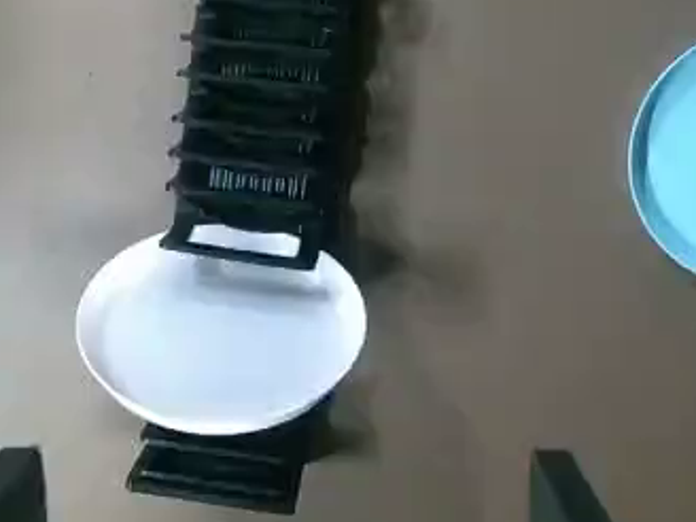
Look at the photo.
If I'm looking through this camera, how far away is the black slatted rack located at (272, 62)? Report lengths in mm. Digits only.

554

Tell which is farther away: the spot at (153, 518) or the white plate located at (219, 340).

spot at (153, 518)

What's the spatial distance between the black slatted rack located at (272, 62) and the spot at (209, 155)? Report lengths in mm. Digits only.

78

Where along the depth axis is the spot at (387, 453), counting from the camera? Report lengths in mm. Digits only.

655

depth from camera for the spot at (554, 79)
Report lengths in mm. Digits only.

584

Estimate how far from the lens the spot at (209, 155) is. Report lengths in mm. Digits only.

562

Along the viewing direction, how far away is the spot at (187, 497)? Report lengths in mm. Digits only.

586

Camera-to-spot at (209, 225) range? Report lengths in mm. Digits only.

584

